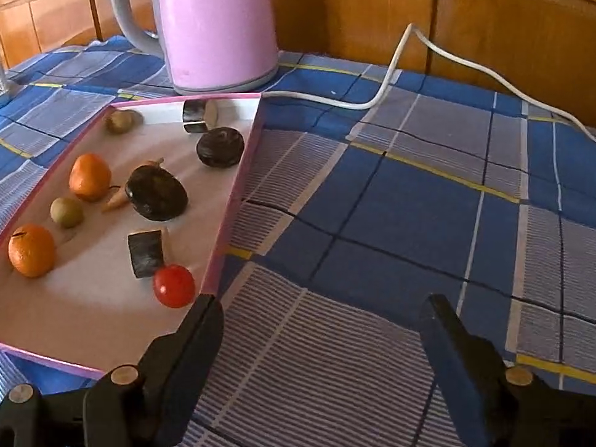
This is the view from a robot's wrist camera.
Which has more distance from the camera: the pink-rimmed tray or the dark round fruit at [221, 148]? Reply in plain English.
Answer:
The dark round fruit lies farther out.
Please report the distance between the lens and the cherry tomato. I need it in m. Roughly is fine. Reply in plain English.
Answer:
About 0.20 m.
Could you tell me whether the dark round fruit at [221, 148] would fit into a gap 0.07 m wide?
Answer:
yes
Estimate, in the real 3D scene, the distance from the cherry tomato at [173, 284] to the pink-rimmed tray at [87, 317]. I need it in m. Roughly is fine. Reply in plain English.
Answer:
About 0.07 m.
